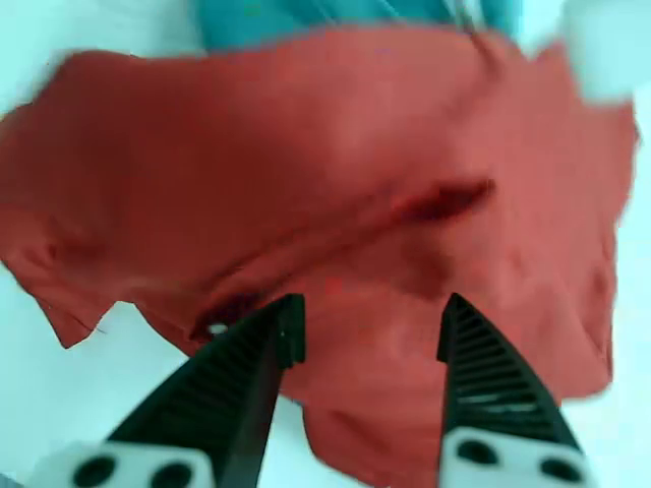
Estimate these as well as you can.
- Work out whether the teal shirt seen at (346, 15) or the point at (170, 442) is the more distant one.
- The teal shirt seen at (346, 15)
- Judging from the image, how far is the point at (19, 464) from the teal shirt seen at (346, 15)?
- ~31.7 cm
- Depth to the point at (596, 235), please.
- ~20.4 cm
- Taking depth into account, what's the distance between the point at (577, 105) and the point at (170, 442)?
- ~20.4 cm
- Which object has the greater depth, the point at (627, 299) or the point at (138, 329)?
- The point at (138, 329)
